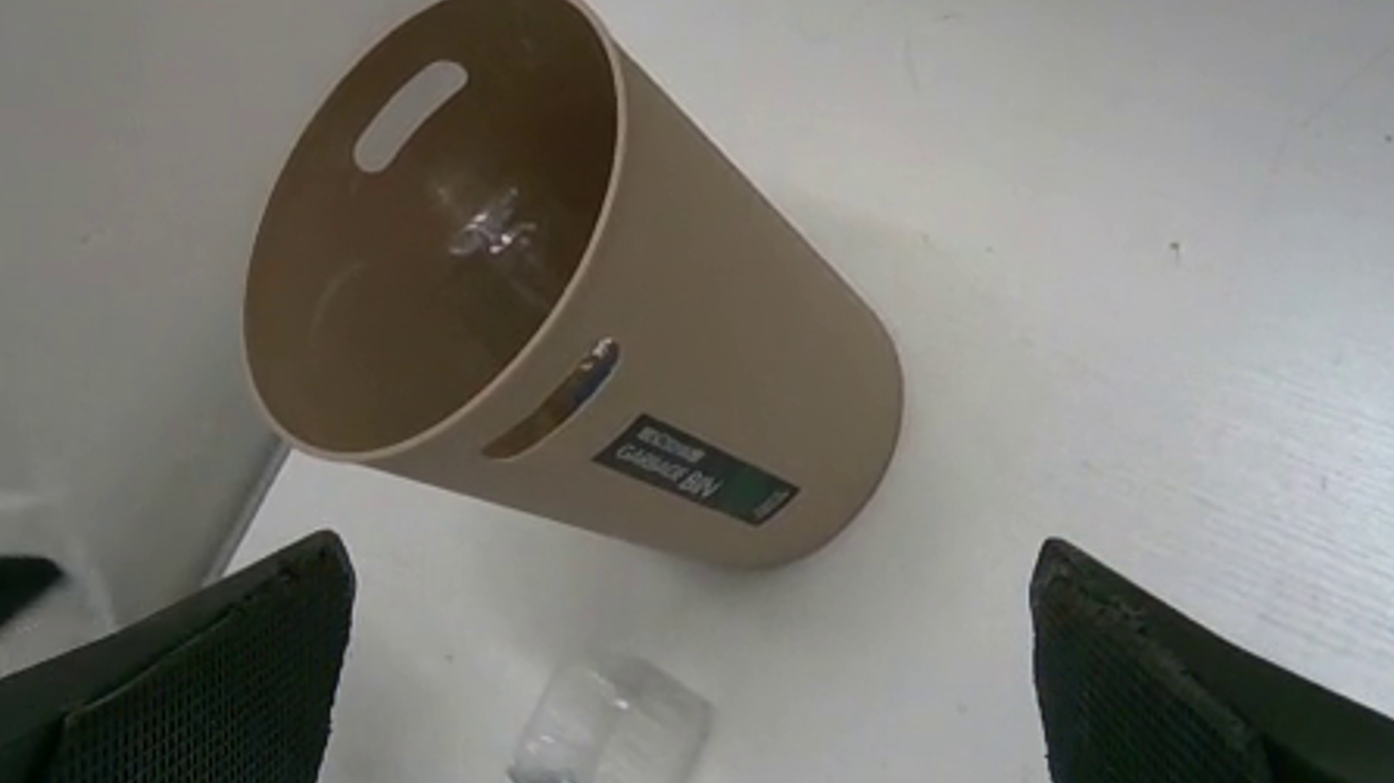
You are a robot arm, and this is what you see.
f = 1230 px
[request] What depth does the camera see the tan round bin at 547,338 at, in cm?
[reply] Looks like 38.6 cm.
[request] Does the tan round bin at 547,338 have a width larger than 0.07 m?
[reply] Yes
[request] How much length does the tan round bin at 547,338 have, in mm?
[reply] Best guess, 275 mm.
